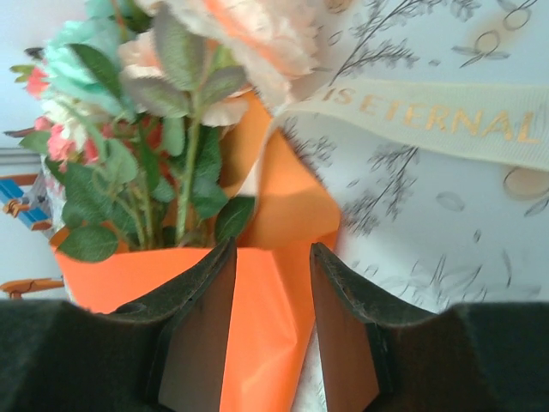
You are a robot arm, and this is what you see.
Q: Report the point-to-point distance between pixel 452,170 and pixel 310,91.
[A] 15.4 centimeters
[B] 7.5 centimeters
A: [B]
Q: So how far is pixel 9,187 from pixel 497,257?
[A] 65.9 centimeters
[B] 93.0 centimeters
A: [B]
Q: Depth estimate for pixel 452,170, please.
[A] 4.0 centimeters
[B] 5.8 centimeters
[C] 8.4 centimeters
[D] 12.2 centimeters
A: [D]
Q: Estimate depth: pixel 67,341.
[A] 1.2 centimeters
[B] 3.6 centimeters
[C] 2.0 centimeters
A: [B]
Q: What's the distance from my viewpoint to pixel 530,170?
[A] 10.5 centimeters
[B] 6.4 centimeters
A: [A]
